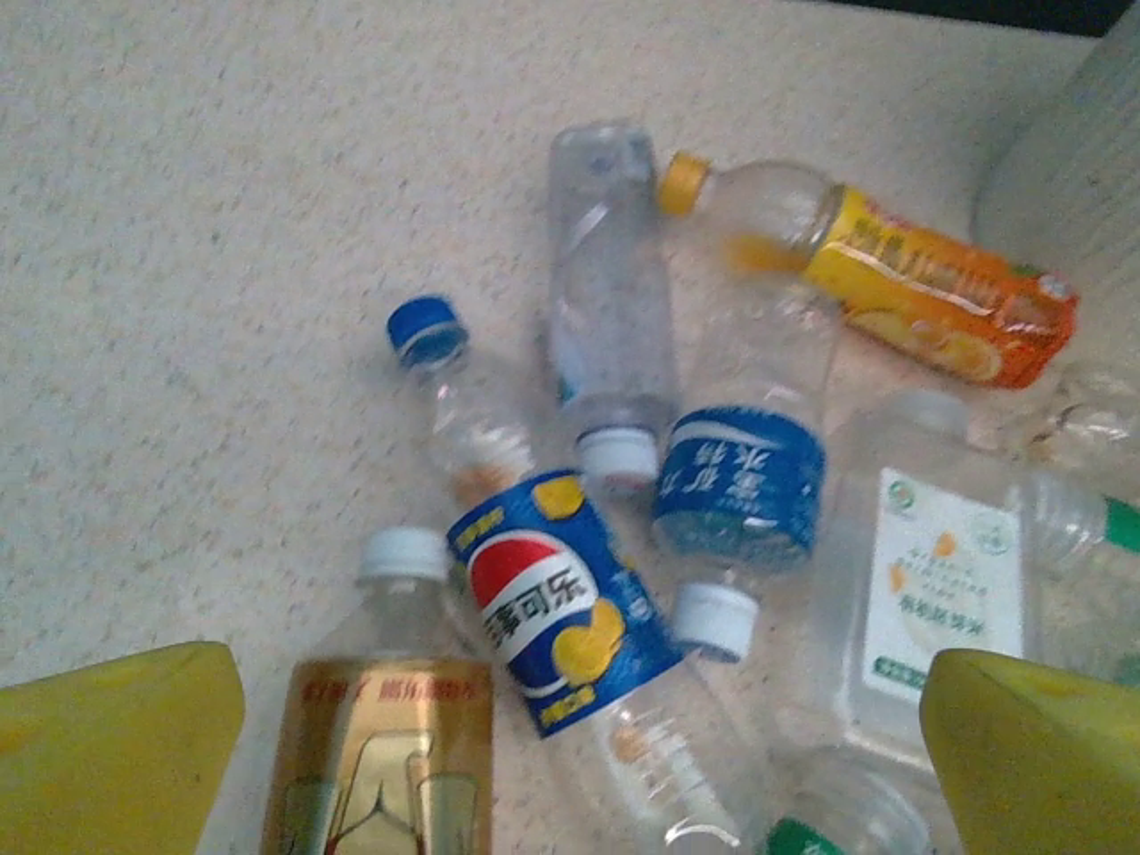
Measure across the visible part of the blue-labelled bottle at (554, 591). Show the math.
True size ≈ 5.4 cm
Edge pixels: (485, 632), (622, 552)
Size in pixels = √((622 - 485)² + (632 - 552)²) = 159 px
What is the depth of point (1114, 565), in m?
0.29
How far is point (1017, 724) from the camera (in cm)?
7.4
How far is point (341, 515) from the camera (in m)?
0.28
